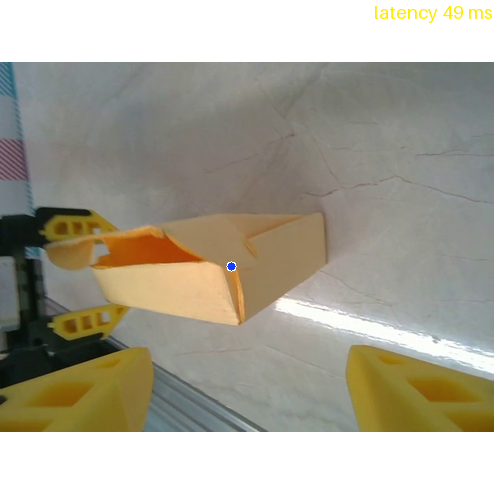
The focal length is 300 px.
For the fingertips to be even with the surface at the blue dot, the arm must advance 5.2 centimeters.
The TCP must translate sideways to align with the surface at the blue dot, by 0.7 centimeters left.
